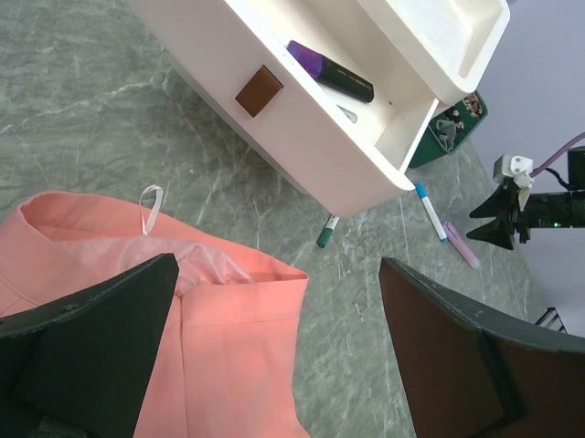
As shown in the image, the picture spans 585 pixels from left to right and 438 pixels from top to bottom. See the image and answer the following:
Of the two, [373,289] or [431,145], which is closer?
[373,289]

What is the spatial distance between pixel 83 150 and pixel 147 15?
0.164 meters

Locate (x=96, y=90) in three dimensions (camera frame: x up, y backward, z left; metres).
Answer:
(0.144, -0.390, 0.215)

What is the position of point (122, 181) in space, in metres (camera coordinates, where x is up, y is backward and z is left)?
(0.042, -0.375, 0.178)

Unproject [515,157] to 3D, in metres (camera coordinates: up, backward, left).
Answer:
(0.094, -0.521, -0.329)

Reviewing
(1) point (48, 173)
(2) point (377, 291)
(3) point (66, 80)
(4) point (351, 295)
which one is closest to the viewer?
(1) point (48, 173)

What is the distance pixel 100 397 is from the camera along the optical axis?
3.62 inches

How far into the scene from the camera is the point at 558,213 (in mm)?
531

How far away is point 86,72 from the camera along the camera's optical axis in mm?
391

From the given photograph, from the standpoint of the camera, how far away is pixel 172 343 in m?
0.317

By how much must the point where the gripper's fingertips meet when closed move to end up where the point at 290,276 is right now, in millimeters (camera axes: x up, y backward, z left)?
(-45, -258, -5)

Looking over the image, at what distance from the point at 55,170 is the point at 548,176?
3.156 ft

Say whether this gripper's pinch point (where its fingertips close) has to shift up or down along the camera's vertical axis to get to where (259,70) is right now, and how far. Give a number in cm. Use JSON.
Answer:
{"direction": "up", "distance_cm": 12.3}

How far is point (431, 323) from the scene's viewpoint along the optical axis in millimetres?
95

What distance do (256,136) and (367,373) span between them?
35.3 cm

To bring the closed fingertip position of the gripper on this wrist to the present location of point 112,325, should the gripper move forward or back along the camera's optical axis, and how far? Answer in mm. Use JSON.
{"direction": "back", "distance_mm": 51}

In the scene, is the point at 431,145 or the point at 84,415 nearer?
the point at 84,415

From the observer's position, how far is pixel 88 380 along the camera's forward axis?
8.7cm

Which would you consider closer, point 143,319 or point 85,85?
point 143,319

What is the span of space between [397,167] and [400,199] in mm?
384

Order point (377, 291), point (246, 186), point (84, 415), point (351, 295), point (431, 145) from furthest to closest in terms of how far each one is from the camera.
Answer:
point (431, 145) → point (377, 291) → point (351, 295) → point (246, 186) → point (84, 415)

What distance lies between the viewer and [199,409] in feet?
0.985

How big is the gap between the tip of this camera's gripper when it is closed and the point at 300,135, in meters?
0.153

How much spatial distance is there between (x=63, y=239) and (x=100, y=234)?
0.030 m

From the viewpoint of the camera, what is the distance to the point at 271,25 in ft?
1.133

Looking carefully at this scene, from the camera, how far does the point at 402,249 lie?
60.6cm

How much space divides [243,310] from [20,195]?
0.753 feet
